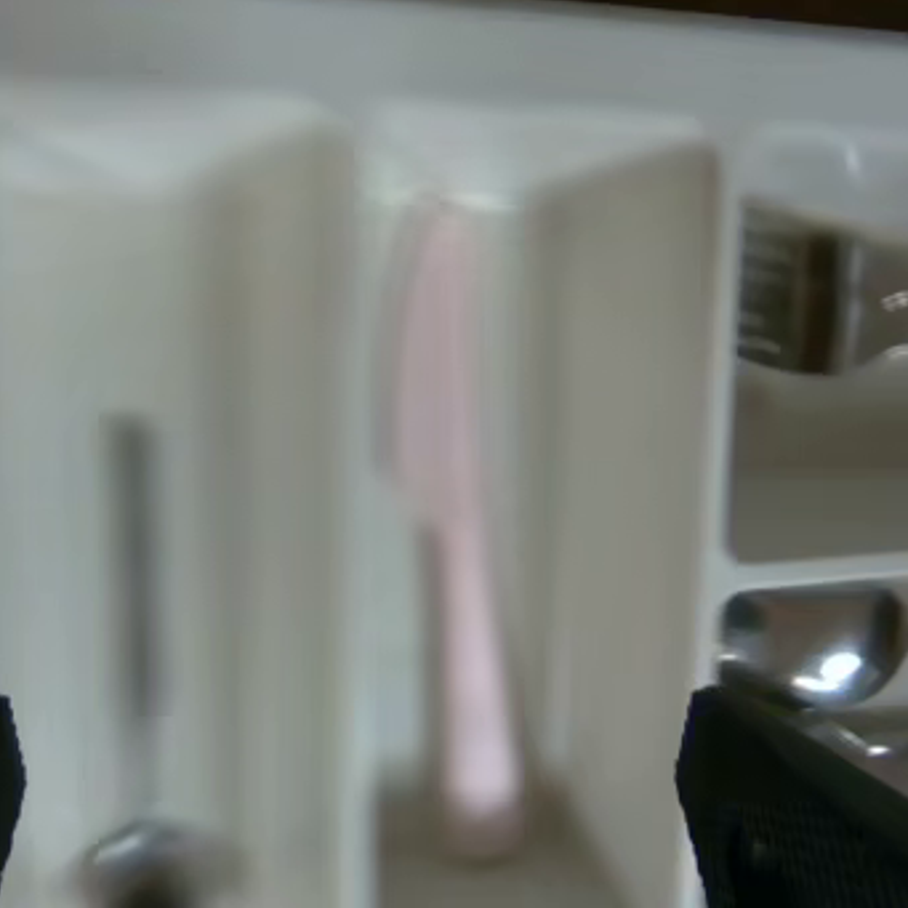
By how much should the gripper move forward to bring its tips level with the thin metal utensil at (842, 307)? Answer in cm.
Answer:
15.8
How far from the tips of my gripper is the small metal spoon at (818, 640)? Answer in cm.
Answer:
20.3
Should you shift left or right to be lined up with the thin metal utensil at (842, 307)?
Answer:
right
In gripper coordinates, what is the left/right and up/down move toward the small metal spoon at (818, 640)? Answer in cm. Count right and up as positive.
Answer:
(13.3, -9.0)
